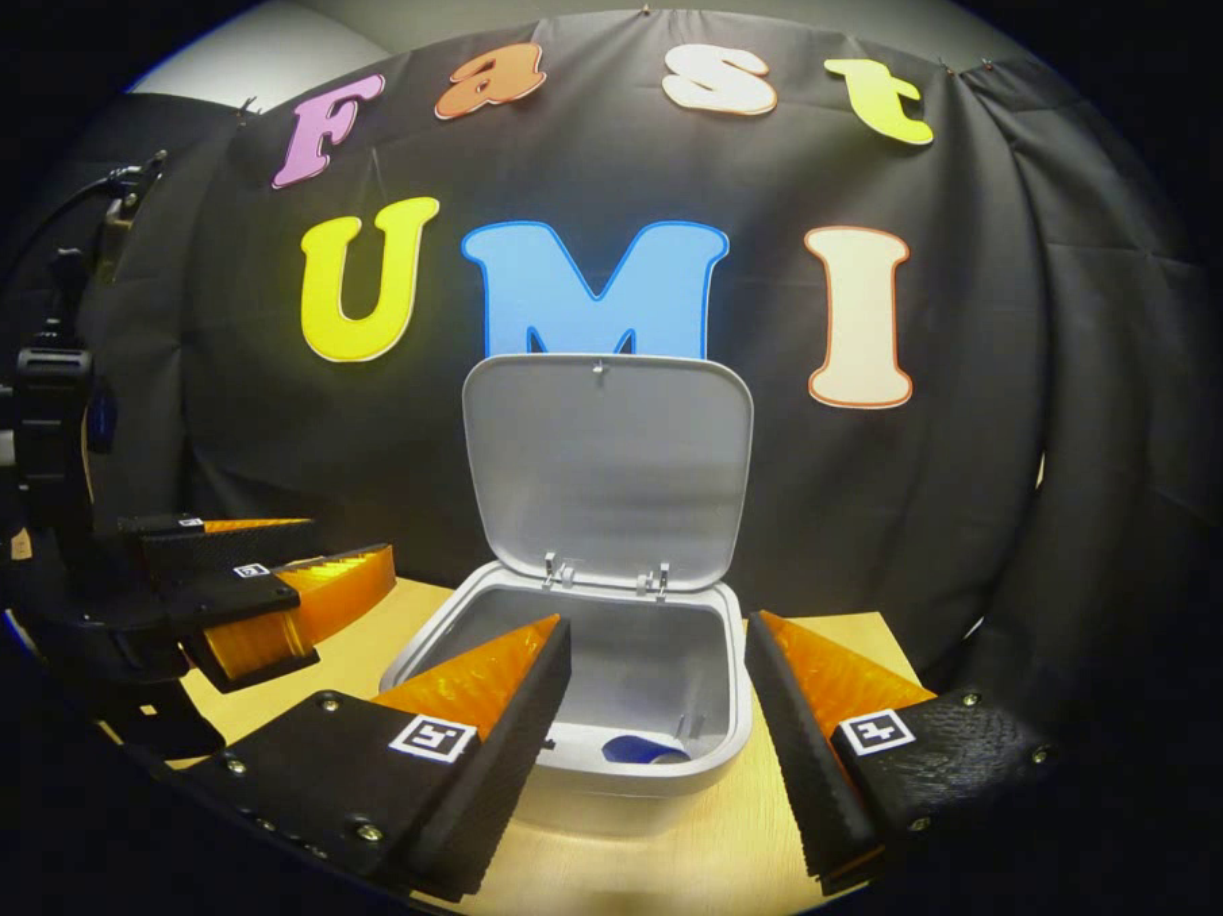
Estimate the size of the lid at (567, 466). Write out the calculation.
Physical size ≈ 18.2 cm
Edges: (471, 460), (746, 479)
Size in the image = sqrt((746 - 471)^2 + (479 - 460)^2) = 276 px
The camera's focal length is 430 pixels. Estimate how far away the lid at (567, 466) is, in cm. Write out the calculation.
Depth = focal length * physical size / size in the image = 430 * 18.2 / 276 = 28.4 cm
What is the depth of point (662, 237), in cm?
49.3
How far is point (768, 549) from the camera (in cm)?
60.9
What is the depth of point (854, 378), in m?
0.544
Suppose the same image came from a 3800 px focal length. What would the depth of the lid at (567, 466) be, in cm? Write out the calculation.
Depth = focal length * physical size / size in the image = 3800 * 18.2 / 276 = 250.6 cm
